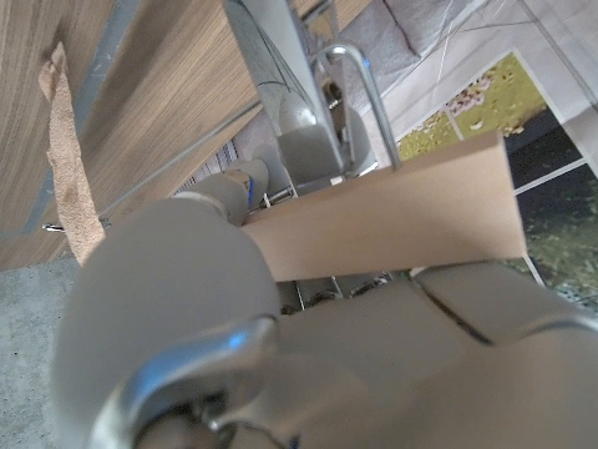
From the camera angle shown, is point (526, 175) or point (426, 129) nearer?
point (526, 175)

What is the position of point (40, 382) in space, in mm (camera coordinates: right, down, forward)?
(-602, 338, 613)

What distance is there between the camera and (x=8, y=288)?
62.9cm

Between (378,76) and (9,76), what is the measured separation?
41.9 cm

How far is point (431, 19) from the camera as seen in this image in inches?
13.94

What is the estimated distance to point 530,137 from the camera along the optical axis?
0.984 ft

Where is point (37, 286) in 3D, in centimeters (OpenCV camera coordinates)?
(-66.1, 14.4, 67.2)

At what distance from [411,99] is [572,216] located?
0.690ft

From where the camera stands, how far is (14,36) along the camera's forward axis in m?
0.233

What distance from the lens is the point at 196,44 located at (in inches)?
12.81

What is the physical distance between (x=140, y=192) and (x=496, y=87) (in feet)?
2.055

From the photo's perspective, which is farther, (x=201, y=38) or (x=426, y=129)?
(x=426, y=129)

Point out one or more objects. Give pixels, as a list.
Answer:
- slat (395, 212)

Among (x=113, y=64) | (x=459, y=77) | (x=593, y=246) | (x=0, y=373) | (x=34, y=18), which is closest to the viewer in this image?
(x=34, y=18)

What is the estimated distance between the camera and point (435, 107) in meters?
0.362

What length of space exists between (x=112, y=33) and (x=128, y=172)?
0.280 meters

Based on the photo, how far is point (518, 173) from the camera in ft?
1.002

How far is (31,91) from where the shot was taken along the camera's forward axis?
0.282 metres
